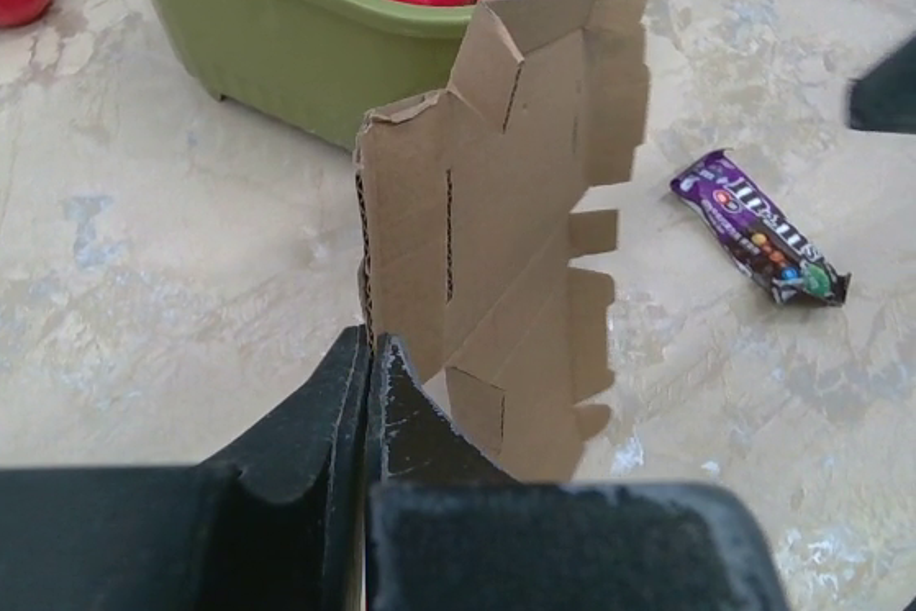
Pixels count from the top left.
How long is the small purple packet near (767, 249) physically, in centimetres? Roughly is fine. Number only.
12

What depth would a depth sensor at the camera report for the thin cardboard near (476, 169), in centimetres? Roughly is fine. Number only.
18

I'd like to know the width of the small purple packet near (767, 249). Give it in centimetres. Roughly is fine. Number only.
5

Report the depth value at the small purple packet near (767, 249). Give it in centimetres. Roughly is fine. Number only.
40

